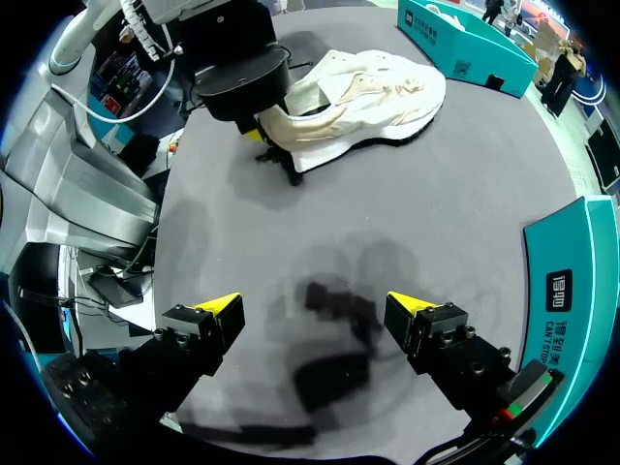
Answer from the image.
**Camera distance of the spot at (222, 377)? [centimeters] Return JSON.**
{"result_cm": 20.9}

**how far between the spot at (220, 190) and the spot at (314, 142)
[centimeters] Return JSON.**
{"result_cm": 16.2}

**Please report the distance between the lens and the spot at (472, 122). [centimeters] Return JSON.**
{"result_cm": 26.4}

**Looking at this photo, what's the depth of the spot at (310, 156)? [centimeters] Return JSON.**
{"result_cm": 27.1}

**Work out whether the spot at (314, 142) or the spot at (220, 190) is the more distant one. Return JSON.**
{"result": "spot at (220, 190)"}

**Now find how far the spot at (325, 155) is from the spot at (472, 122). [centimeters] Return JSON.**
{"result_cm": 29.6}

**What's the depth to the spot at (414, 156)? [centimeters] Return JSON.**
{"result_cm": 26.2}

